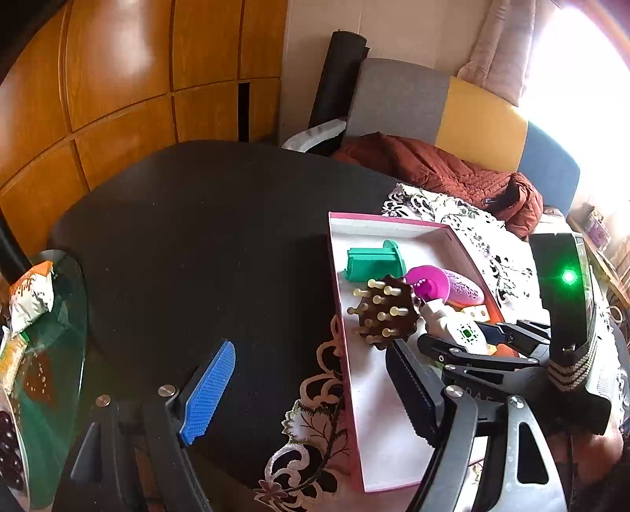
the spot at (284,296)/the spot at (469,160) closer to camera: The spot at (284,296).
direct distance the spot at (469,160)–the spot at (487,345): 89.9 centimetres.
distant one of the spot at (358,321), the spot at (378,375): The spot at (358,321).
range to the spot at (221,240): 29.8 centimetres.
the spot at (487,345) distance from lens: 17.0 centimetres.
